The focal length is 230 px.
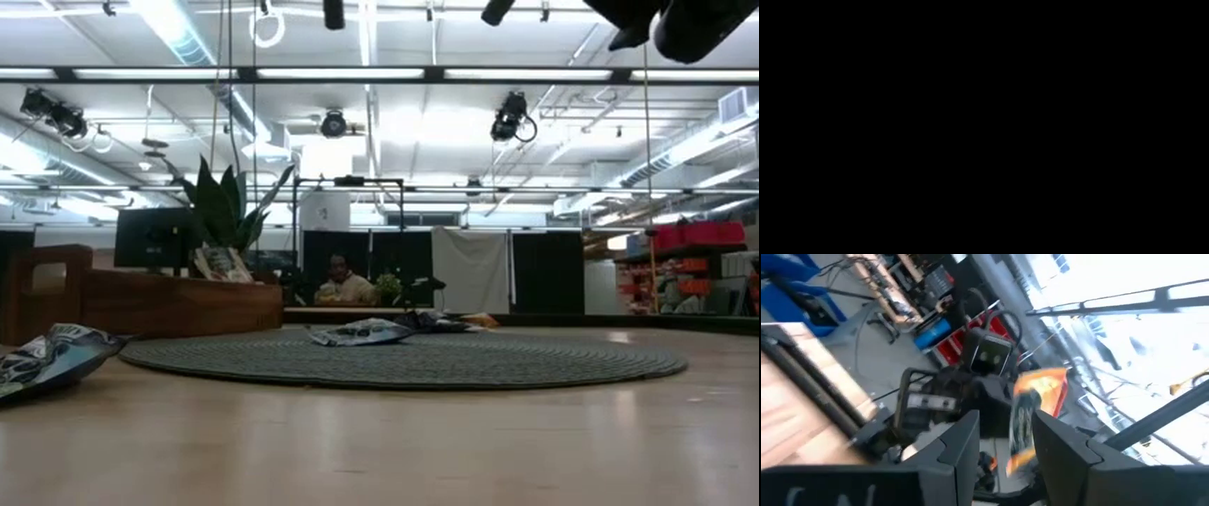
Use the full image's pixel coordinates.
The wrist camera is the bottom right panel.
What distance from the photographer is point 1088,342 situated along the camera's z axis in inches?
174.97

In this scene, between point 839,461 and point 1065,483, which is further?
point 839,461

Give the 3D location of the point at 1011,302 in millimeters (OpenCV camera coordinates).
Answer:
(516, -1693, 4770)

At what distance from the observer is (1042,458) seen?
92mm

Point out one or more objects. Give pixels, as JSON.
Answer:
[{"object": "sachet", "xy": [1028, 414]}]

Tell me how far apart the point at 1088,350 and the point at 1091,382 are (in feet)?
2.156

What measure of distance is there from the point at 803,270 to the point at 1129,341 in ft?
14.440

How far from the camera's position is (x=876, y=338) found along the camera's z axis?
3.167 m

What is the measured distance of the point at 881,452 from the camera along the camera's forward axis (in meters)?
0.577

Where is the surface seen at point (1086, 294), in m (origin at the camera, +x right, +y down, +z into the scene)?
(1.685, -1.471, 3.791)

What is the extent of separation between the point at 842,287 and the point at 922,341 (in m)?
1.713

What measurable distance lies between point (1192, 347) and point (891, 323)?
416.6cm

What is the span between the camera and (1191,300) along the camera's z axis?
1.578m

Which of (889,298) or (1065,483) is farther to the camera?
(889,298)

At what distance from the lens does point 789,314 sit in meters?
1.747

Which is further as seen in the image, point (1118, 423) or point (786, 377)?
point (1118, 423)

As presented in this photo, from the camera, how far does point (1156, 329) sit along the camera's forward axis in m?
3.119

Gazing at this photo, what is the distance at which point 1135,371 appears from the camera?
12.580ft
